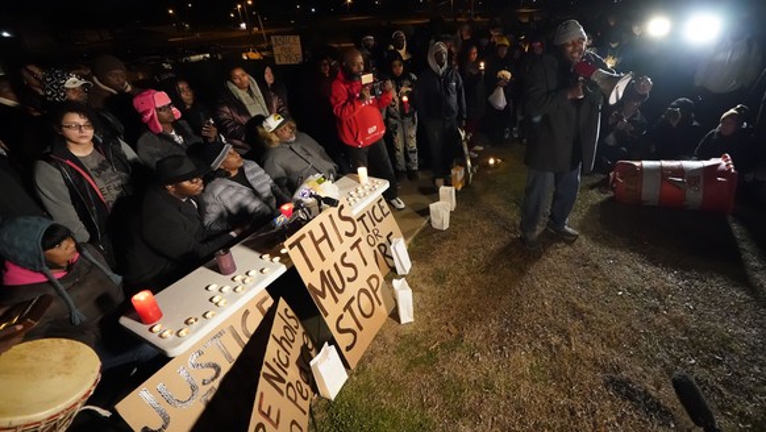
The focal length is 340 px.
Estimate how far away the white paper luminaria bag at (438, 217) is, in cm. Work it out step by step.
Edges: (439, 201), (439, 230)
True span across the line of sight ≈ 39.2 cm
Span in the image = 230 − 201 = 29 px
Depth = focal length × true span ÷ span in the image = 340 × 39.2 ÷ 29 = 459.6 cm
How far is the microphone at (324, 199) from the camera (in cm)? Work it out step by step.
Edges: (310, 196), (339, 204)
True span across the line of sight ≈ 25.1 cm
Span in the image = √((339 − 310)² + (204 − 196)²) = 30 px
Depth = focal length × true span ÷ span in the image = 340 × 25.1 ÷ 30 = 284.5 cm
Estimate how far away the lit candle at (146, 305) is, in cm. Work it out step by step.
Edges: (138, 292), (154, 323)
True span across the line of sight ≈ 20.4 cm
Span in the image = √((154 − 138)² + (323 − 292)²) = 35 px
Depth = focal length × true span ÷ span in the image = 340 × 20.4 ÷ 35 = 198.2 cm
